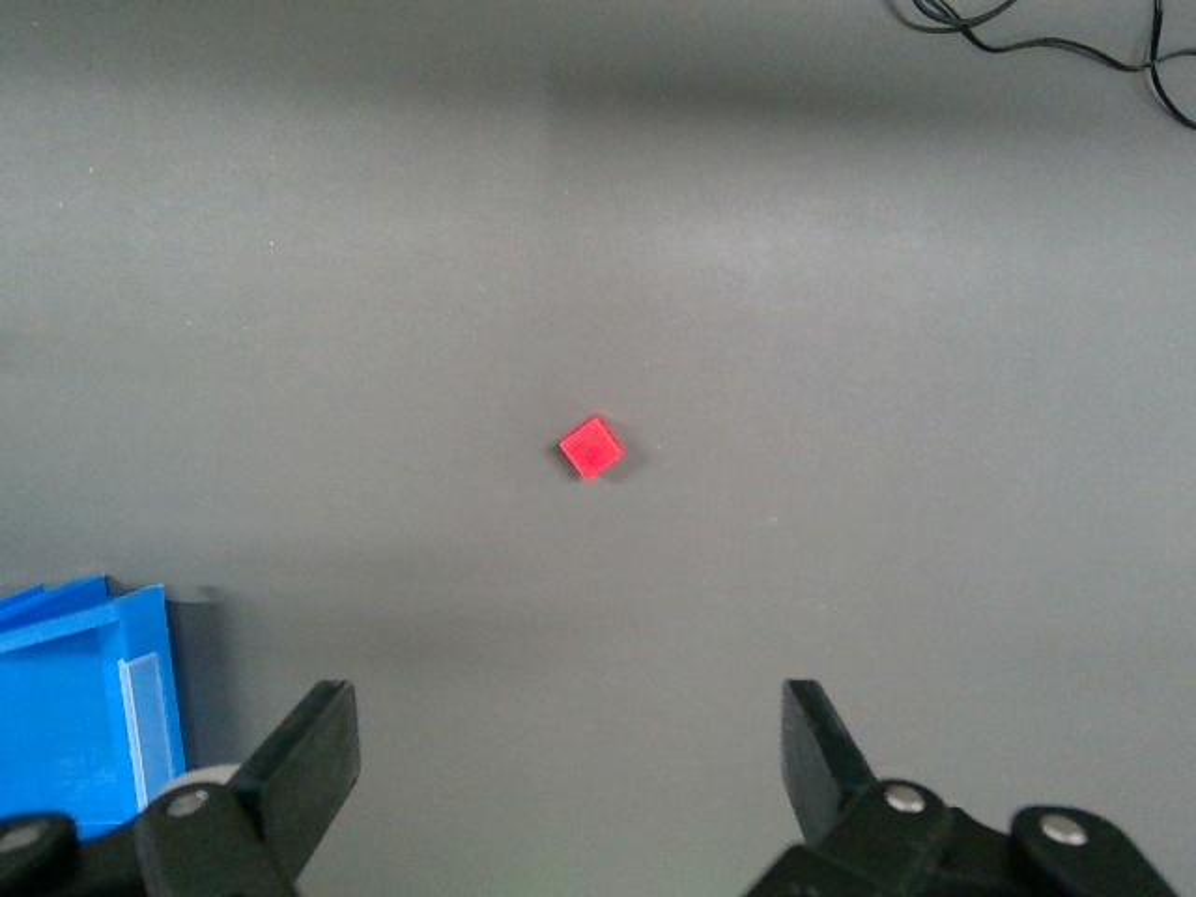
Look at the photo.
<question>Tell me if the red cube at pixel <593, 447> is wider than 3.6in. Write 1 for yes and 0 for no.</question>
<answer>0</answer>
